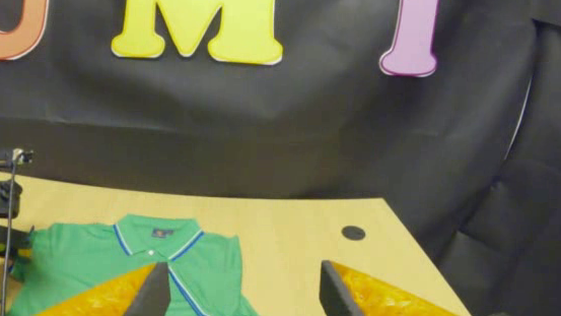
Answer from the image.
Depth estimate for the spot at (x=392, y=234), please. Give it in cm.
The spot at (x=392, y=234) sits about 70.5 centimetres away.
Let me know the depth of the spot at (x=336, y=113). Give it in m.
0.706 metres or so.
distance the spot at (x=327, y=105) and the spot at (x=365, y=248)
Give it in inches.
That's roughly 14.1 inches.
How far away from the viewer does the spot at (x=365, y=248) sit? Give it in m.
The depth is 0.650 metres.
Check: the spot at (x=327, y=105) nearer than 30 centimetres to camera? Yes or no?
no
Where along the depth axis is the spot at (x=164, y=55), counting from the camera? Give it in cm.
About 60.0 centimetres.
